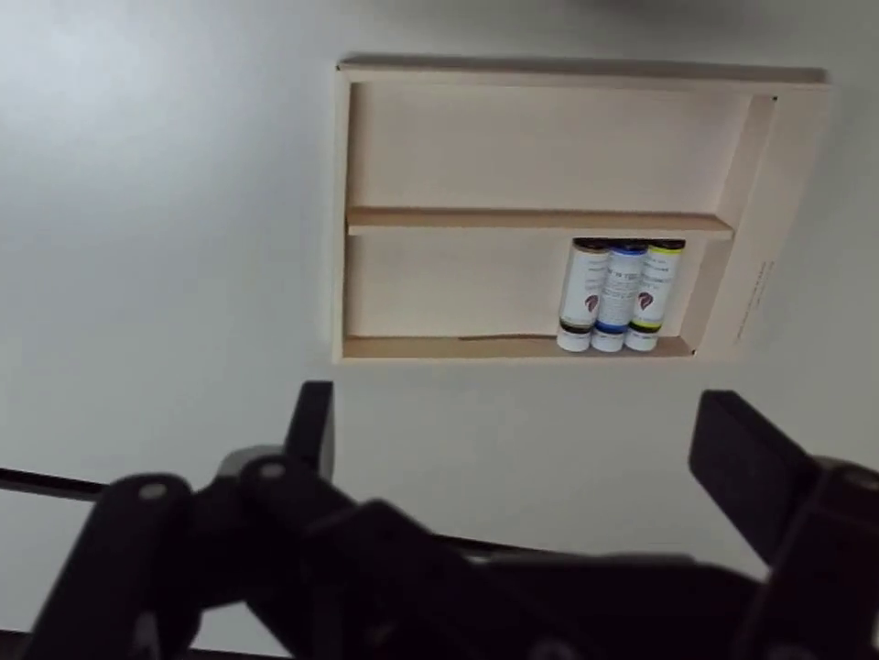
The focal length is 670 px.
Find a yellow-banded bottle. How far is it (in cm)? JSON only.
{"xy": [656, 291], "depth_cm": 43.2}
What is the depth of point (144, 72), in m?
0.36
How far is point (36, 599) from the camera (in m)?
0.54
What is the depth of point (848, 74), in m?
0.40
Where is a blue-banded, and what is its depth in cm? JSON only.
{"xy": [621, 289], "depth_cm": 42.9}
